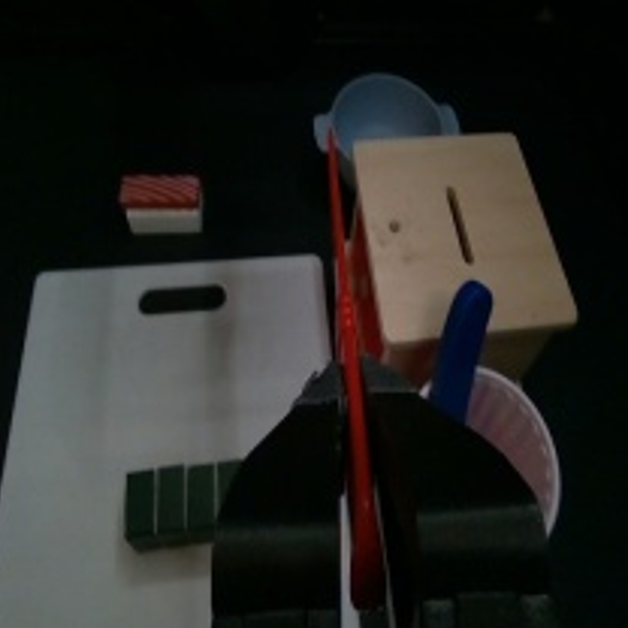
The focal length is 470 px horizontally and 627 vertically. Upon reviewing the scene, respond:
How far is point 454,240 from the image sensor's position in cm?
37.3

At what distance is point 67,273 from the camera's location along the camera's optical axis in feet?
1.53

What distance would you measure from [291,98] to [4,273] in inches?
13.83

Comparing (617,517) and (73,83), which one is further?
(73,83)

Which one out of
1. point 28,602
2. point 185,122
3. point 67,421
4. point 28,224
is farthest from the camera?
point 185,122

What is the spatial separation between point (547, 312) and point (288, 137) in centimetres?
34.2

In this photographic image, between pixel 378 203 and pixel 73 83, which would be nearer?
pixel 378 203

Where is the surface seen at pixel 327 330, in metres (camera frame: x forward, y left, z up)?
(0.457, -0.013, -0.012)

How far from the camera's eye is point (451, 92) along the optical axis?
24.74 inches

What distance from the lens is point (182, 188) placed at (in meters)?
0.48

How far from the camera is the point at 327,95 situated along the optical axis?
60.9 cm

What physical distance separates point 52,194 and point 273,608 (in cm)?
53.9

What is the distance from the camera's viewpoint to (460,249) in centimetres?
37.2

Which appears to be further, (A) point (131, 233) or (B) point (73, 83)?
(B) point (73, 83)

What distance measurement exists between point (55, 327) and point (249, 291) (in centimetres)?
17.9

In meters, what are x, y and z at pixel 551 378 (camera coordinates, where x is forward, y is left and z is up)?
(0.449, -0.231, -0.047)

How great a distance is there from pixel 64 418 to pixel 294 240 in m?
0.25

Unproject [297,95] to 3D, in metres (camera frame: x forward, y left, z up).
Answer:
(0.605, 0.021, 0.208)

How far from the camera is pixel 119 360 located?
431 mm

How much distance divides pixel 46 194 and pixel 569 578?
0.57 m

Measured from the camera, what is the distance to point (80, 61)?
60.7 cm

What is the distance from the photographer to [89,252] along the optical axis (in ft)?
1.58

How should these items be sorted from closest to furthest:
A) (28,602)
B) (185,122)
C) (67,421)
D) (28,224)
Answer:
(28,602) < (67,421) < (28,224) < (185,122)
